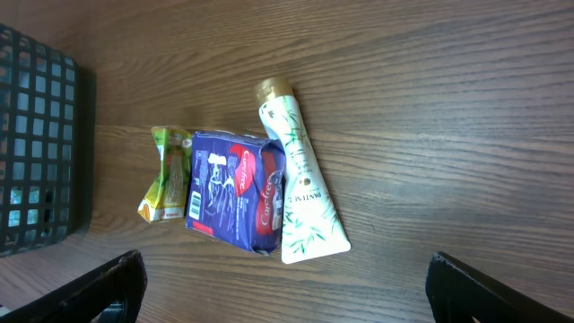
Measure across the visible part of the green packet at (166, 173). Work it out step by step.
True size ≈ 12.8 cm
Edge pixels: (160, 219), (173, 127)
Size in the image = √((173 − 160)² + (219 − 127)²) = 93 px
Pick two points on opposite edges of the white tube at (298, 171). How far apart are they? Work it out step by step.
True size ≈ 21.0 cm
Edge pixels: (278, 77), (317, 256)
Size in the image = √((317 − 278)² + (256 − 77)²) = 183 px
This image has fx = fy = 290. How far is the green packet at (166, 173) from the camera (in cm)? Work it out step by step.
Depth = focal length × true size ÷ size in the image = 290 × 12.8 ÷ 93 = 39.9 cm
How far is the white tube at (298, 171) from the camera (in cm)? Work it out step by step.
Depth = focal length × true size ÷ size in the image = 290 × 21.0 ÷ 183 = 33.3 cm
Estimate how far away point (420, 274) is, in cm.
29.4
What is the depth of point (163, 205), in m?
0.396
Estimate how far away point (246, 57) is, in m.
0.416
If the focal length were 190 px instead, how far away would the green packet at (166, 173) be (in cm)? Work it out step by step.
Depth = focal length × true size ÷ size in the image = 190 × 12.8 ÷ 93 = 26.2 cm
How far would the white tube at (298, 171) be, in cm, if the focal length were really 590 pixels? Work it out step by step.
Depth = focal length × true size ÷ size in the image = 590 × 21.0 ÷ 183 = 67.7 cm
